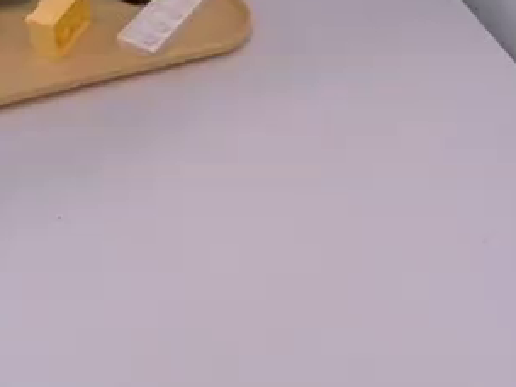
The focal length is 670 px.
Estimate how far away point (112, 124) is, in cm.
43.9
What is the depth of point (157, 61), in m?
0.46
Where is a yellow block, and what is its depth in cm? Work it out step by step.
Position in the image: (60, 19)
Edge pixels: (42, 0), (78, 36)
Size in pixels = √((78 − 42)² + (36 − 0)²) = 51 px
Physical size ≈ 3.4 cm
Distance from the camera = focal length × physical size ÷ size in pixels = 670 × 3.4 ÷ 51 = 44.7 cm
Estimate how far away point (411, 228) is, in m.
0.40
